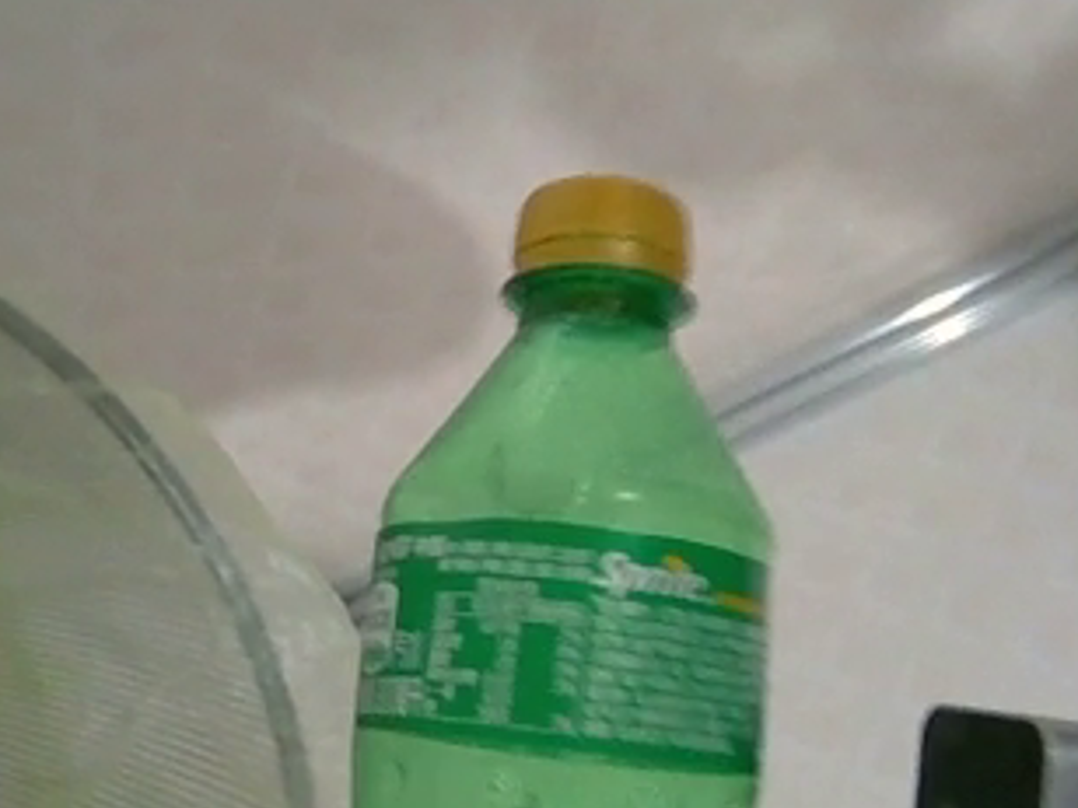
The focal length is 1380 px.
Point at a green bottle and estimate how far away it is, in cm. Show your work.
Pixel: (554, 753)
Edge pixels: (361, 698), (759, 712)
Size in the image = √((759 − 361)² + (712 − 698)²) = 398 px
Real size ≈ 5.9 cm
Distance = focal length × real size / size in the image = 1380 × 5.9 / 398 = 20.5 cm
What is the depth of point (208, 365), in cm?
77.4
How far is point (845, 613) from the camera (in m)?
0.861
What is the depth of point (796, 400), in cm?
91.2
